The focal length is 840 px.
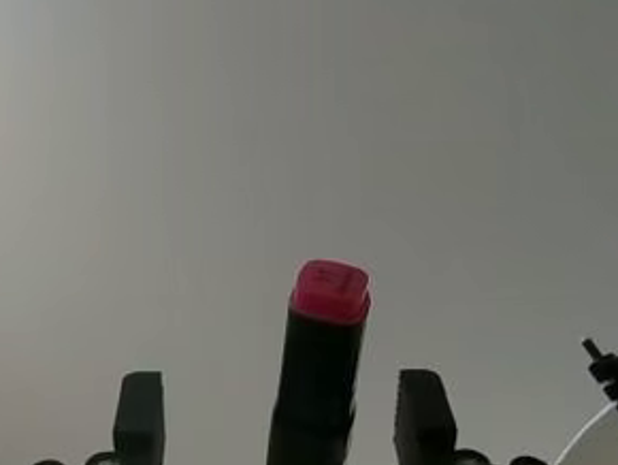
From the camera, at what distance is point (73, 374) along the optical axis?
0.773 meters

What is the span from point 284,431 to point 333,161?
369mm

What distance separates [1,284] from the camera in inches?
29.35

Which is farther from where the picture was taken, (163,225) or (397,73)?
(163,225)

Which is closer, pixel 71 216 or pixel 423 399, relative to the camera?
pixel 423 399

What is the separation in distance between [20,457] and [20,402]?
4.14 inches

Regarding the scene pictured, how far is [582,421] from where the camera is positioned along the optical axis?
1.785ft

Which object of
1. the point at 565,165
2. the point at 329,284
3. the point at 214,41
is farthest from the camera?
the point at 214,41

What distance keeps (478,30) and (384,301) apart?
0.198m

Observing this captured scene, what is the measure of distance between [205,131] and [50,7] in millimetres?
134

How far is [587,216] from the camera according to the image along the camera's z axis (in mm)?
465

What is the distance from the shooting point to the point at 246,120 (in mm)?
527

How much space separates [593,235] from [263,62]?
0.210 meters

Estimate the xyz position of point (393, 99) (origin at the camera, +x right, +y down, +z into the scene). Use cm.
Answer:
(4.6, -7.5, 47.5)

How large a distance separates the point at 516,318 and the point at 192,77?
249 millimetres

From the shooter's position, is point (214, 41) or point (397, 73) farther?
point (214, 41)

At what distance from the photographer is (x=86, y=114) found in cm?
58.3

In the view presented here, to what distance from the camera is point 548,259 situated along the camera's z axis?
19.30 inches

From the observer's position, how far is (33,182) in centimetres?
64.9

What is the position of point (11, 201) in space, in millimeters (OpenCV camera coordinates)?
(-246, -26, 673)

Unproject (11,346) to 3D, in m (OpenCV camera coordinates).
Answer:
(-0.290, 0.111, 0.795)

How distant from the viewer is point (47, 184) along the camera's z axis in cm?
64.1

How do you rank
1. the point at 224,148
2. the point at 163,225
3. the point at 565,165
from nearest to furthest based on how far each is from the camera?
the point at 565,165 → the point at 224,148 → the point at 163,225
